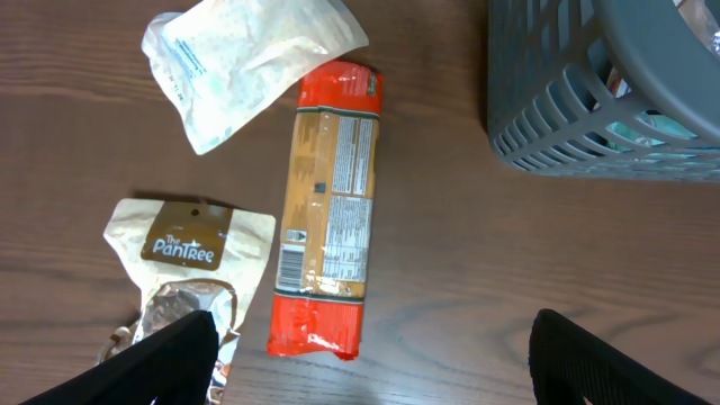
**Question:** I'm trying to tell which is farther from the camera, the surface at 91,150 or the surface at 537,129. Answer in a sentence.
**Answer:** The surface at 91,150 is the farther one.

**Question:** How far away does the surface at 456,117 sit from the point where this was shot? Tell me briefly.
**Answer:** Approximately 38.5 cm.

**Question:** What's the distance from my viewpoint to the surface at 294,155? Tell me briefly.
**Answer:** 36.1 cm.

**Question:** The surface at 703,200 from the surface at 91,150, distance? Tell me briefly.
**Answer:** Looks like 64.7 cm.

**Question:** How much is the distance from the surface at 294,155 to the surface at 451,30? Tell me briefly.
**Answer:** Best guess: 21.8 cm.

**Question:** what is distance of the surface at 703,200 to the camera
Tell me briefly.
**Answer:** Looks like 37.2 cm.

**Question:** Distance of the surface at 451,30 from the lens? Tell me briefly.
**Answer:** About 39.4 cm from the camera.

